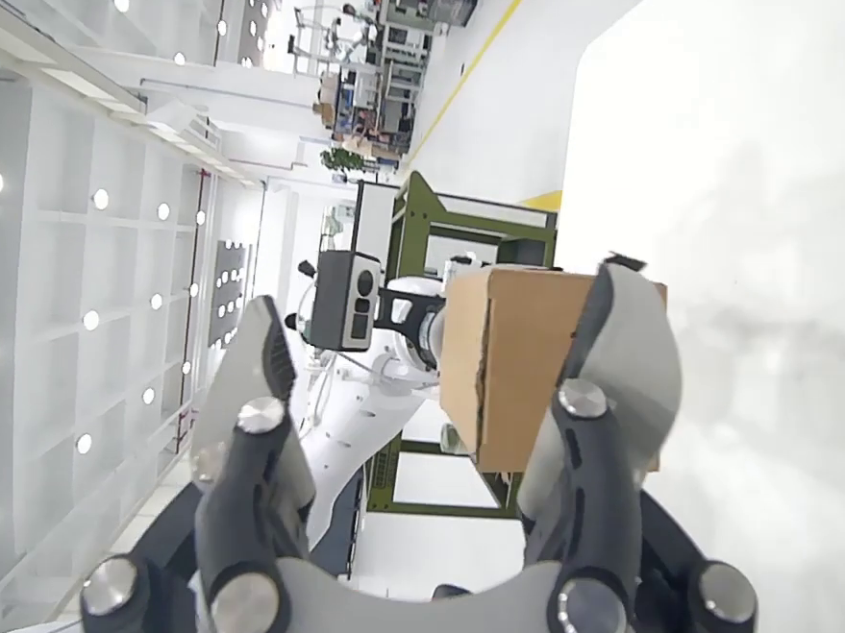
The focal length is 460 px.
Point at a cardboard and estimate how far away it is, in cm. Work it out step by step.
Pixel: (510, 322)
Edge pixels: (495, 472), (522, 267)
Size in pixels = sqrt((522 - 495)**2 + (472 - 267)**2) = 207 px
Actual size ~ 9.3 cm
Depth = focal length * actual size / size in pixels = 460 * 9.3 / 207 = 20.7 cm
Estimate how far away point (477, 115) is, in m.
3.187
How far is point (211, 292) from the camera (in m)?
6.565
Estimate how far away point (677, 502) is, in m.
0.369
